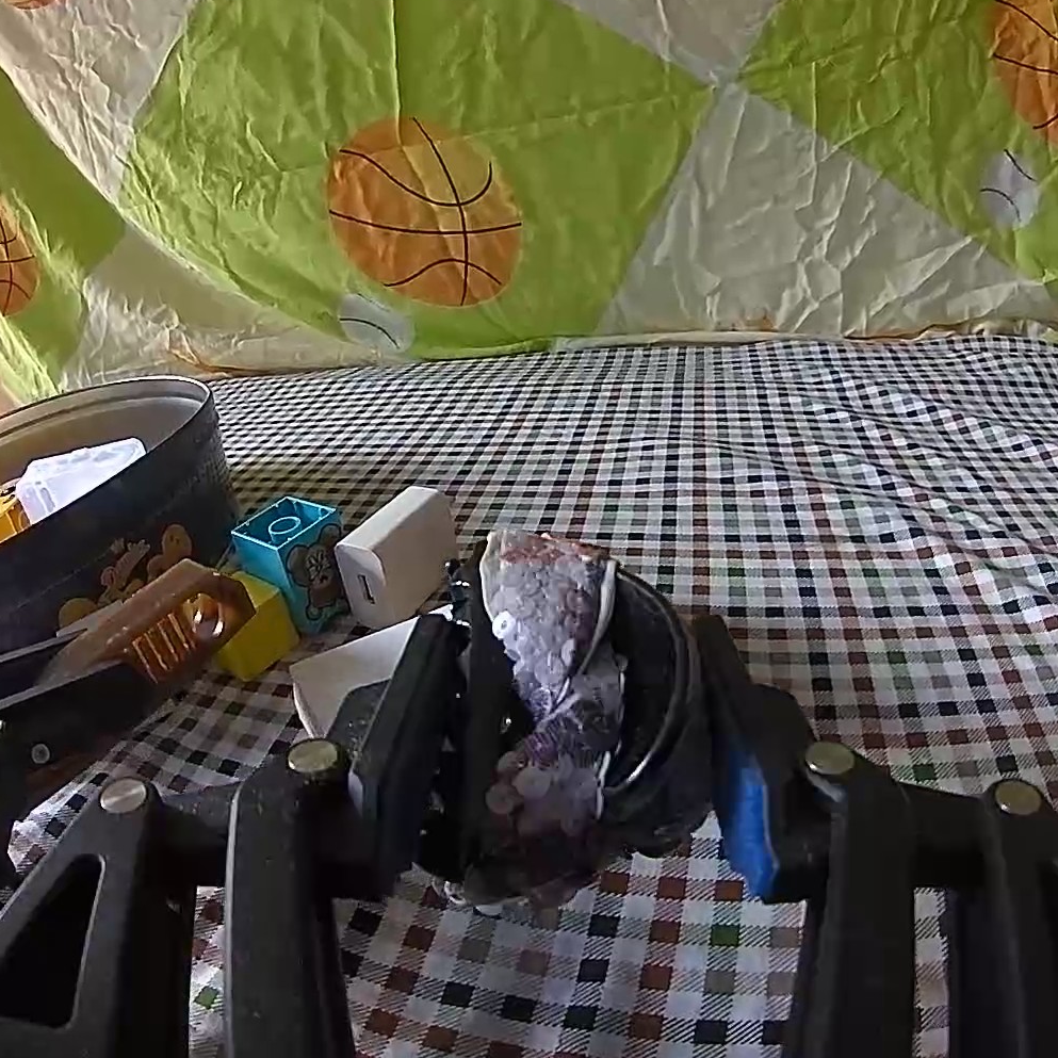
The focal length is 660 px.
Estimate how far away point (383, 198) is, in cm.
47.5
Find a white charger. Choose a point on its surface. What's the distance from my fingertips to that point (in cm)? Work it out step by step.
Where the fingertips would meet: at (571, 642), depth ≈ 12.9 cm
White charger: at (395, 557), depth ≈ 22.7 cm
Ahead = object depth − fingertip depth = 22.7 − 12.9 = 9.8 cm
Right of the fingertips ≈ -6.2 cm
Down from the fingertips ≈ -0.2 cm
Straight-line distance = √(ahead² + right² + down²) = √(9.8² + (-6.2)² + (-0.2)²) = 11.6 cm
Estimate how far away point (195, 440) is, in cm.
27.4
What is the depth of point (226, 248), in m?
0.50
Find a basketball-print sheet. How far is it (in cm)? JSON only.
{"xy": [306, 48], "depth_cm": 41.7}
